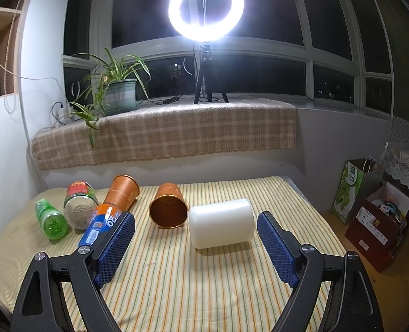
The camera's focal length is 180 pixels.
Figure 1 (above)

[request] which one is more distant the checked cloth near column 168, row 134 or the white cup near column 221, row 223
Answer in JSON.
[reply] {"estimate": "checked cloth"}
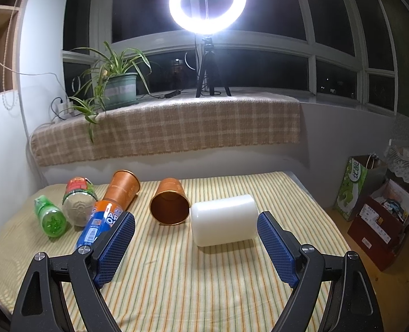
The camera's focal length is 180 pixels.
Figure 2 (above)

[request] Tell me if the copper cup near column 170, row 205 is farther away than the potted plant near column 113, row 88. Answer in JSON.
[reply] {"estimate": false}
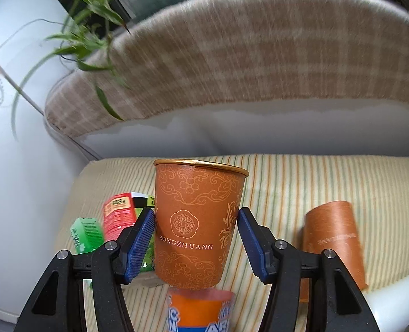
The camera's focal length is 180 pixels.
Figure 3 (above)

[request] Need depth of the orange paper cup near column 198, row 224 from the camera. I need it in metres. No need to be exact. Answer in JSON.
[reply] {"estimate_m": 0.10}
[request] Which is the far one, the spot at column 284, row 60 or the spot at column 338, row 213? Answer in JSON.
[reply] {"estimate": "spot at column 284, row 60"}
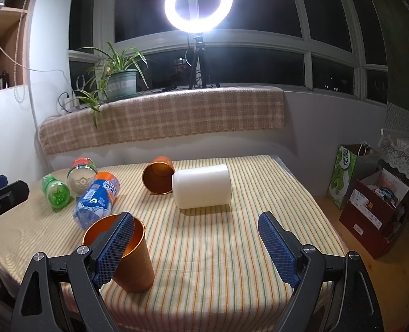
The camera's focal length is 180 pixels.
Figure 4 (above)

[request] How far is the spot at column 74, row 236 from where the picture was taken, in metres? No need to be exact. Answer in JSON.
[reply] {"estimate_m": 0.23}
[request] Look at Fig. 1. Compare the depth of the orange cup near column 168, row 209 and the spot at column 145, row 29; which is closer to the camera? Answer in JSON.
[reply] {"estimate": "orange cup near column 168, row 209"}
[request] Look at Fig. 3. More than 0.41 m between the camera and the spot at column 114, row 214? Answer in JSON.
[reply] {"estimate": false}
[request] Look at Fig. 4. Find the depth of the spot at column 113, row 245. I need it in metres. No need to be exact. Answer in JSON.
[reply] {"estimate_m": 0.08}
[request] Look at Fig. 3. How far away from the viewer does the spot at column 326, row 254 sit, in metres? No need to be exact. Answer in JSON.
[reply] {"estimate_m": 0.06}
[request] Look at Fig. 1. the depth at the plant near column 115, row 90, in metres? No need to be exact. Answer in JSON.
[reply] {"estimate_m": 0.49}
